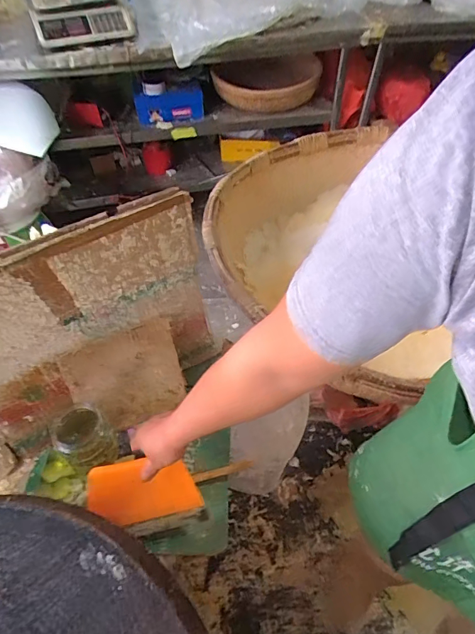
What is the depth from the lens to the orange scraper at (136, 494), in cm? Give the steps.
Edge pixels: (86, 502), (193, 479)
Real size across the view ≈ 17.7 cm
Size in the image = sqrt((193 - 86)^2 + (502 - 479)^2) = 109 px
Focal length ≈ 420 px
Distance = focal length * real size / size in the image = 420 * 17.7 / 109 = 68.2 cm
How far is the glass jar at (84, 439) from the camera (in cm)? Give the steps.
Edge pixels: (68, 411), (111, 463)
Real size across the view ≈ 12.1 cm
Size in the image = sqrt((111 - 68)^2 + (463 - 411)^2) = 67 px
Distance = focal length * real size / size in the image = 420 * 12.1 / 67 = 75.9 cm
